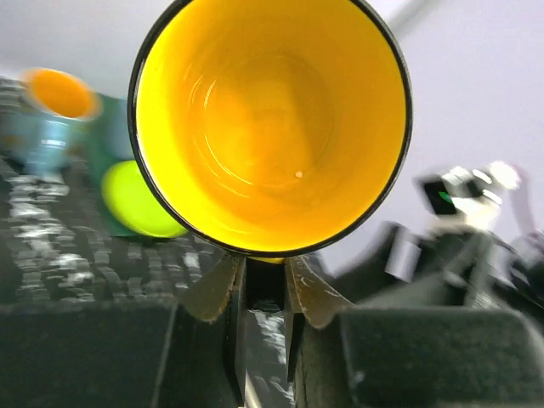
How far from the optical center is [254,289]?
125mm

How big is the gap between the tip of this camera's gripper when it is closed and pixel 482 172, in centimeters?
22.5

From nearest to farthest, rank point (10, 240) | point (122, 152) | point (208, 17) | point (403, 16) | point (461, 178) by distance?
point (208, 17) → point (461, 178) → point (10, 240) → point (122, 152) → point (403, 16)

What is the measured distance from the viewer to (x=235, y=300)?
8.6 cm

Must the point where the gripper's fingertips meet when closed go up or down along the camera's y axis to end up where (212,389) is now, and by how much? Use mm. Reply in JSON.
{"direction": "down", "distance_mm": 17}

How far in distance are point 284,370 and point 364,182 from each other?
559mm

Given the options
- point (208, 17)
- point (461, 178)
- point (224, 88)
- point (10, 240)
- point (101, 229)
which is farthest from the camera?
point (101, 229)

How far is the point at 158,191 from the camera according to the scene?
0.102 m

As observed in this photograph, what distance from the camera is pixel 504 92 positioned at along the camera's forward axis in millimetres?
652

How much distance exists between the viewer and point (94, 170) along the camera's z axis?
0.528 m

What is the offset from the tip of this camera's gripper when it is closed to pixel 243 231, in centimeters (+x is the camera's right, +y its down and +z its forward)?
(-0.8, -1.1, -3.4)

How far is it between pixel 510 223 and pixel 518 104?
23.3cm

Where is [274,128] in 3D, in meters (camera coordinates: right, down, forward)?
(0.000, -0.031, 0.131)

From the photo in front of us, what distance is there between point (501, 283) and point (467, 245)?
0.080 m

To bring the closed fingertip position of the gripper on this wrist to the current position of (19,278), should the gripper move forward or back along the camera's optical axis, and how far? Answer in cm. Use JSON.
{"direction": "forward", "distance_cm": 23.7}

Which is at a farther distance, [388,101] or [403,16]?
[403,16]

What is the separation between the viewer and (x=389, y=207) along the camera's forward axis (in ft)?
2.633

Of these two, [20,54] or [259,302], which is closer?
[259,302]

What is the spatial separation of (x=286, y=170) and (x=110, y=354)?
0.360 ft

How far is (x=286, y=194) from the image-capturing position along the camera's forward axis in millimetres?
133

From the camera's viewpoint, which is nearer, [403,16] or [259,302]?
[259,302]

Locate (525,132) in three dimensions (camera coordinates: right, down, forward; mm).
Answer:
(487, -145, 632)

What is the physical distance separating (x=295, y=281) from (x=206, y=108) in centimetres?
7.3

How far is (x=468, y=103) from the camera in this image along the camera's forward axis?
69.3 centimetres

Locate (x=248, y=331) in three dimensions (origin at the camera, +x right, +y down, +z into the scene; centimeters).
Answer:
(-4.3, 21.5, 57.4)

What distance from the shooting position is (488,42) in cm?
66.7

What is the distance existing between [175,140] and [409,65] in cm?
80.3
